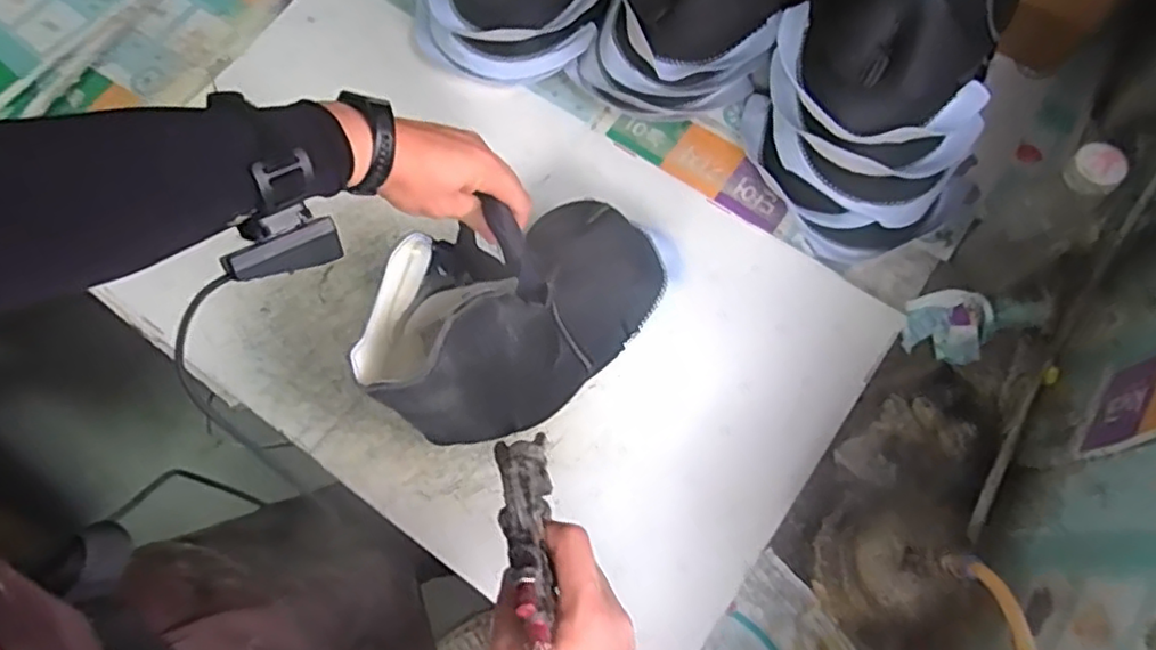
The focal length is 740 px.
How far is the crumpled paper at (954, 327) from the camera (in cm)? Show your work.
Endpoints: (905, 322), (994, 322)
True size ≈ 8.6 cm
Apparent size = 994 - 905 = 89 px
Distance = focal length · true size / apparent size = 740 · 8.6 / 89 = 71.5 cm
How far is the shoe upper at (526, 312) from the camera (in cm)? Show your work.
Endpoints: (370, 314), (652, 312)
True size ≈ 24.1 cm
Apparent size = √((652 - 370)² + (314 - 312)²) = 282 px
Distance = focal length · true size / apparent size = 740 · 24.1 / 282 = 63.2 cm
